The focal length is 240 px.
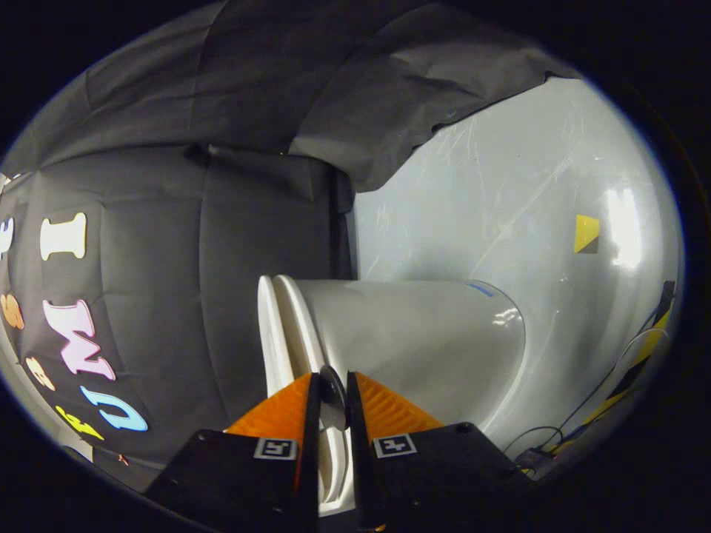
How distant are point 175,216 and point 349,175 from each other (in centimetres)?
52.9

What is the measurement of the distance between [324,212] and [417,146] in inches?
13.93

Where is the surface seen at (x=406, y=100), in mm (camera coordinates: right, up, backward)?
(124, 421, -407)

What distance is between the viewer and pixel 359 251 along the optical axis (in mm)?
722

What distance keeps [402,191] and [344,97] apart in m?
0.312

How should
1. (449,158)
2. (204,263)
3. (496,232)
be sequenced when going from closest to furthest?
(496,232)
(449,158)
(204,263)

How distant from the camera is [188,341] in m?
0.526

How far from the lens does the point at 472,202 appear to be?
360 millimetres

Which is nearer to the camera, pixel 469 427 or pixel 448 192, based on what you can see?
pixel 469 427

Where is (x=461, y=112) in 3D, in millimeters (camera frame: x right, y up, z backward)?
(206, 330, -334)

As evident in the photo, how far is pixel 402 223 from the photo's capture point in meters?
0.538

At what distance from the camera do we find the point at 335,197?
74.1cm

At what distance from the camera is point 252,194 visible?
607mm

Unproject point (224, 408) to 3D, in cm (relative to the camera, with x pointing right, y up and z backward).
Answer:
(-42.4, -54.0, -58.4)

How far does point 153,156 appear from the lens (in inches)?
18.12

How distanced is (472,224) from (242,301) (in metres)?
0.574

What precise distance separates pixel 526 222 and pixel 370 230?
0.437 m

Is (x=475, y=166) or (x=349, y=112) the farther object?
(x=349, y=112)

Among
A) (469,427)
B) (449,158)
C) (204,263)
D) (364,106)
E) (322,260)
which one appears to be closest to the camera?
(469,427)

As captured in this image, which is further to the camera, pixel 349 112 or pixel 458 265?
pixel 349 112

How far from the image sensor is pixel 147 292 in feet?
1.541

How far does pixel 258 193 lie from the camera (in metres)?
0.617

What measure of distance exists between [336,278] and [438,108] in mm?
591
